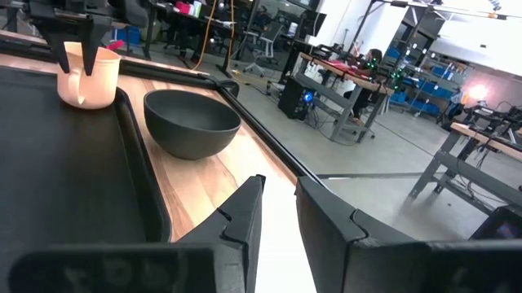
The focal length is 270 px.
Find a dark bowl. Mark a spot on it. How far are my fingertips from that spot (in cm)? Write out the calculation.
Where the fingertips would meet: at (284, 192), depth ≈ 10.9 cm
Dark bowl: at (192, 139), depth ≈ 35.5 cm
Ahead = object depth - fingertip depth = 35.5 - 10.9 = 24.6 cm
Right of the fingertips ≈ -9.9 cm
Down from the fingertips ≈ -2.9 cm
Distance = sqrt(ahead^2 + right^2 + down^2) = sqrt(24.6^2 + (-9.9)^2 + (-2.9)^2) = 26.7 cm
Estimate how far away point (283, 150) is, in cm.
51.0
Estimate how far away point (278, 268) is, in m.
0.279
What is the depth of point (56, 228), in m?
0.235
